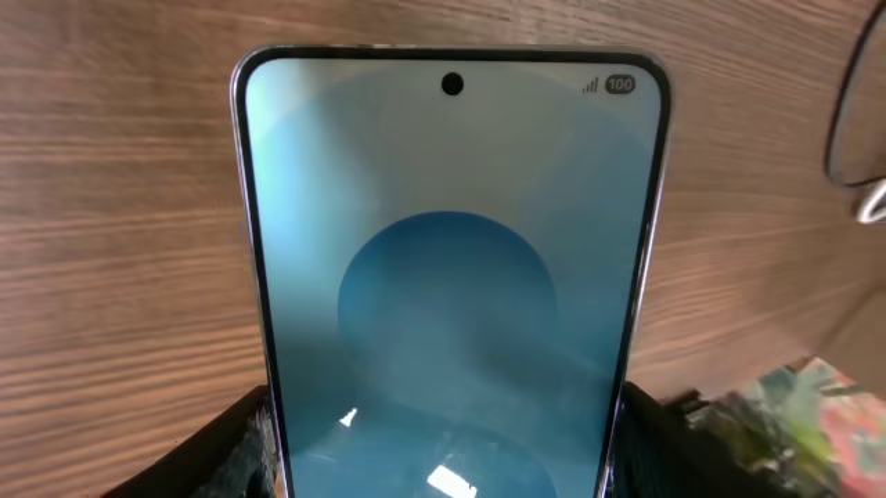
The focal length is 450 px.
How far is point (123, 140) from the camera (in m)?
0.099
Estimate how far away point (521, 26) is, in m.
0.128
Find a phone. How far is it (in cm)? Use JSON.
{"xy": [450, 166], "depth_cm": 7.5}
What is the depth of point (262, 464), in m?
0.087
